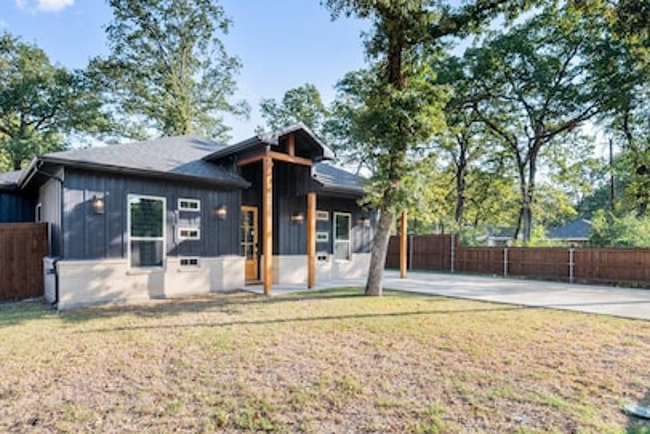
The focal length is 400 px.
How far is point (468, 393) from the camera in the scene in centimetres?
372

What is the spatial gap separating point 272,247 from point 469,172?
1540cm

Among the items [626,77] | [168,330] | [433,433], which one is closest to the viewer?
[433,433]

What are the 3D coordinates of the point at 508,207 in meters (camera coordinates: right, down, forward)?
(10.90, -0.40, 24.29)

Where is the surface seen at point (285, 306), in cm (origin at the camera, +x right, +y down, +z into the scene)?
(-85, 195, 830)

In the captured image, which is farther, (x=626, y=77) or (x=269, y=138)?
(x=626, y=77)

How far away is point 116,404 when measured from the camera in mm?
3372

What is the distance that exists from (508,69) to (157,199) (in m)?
17.1

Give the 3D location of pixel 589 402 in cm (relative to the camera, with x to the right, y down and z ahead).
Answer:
(241, 171, 351)

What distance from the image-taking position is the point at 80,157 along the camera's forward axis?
840cm

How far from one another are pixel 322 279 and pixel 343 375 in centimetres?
899

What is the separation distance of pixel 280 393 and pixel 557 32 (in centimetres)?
1998

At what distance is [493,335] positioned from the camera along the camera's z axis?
233 inches

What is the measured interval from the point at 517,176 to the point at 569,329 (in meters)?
17.3

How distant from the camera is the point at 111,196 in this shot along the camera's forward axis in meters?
8.82

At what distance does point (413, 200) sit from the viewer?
9.62 m

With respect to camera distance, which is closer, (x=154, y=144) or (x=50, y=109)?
(x=154, y=144)

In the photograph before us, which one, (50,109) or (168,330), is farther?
(50,109)

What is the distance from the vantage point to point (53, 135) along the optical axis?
2201 centimetres

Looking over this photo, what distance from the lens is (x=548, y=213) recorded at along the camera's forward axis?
23.1 m

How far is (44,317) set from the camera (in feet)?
23.0

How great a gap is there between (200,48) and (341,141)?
9.64m

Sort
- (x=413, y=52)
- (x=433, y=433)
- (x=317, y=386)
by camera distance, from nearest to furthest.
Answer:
(x=433, y=433), (x=317, y=386), (x=413, y=52)
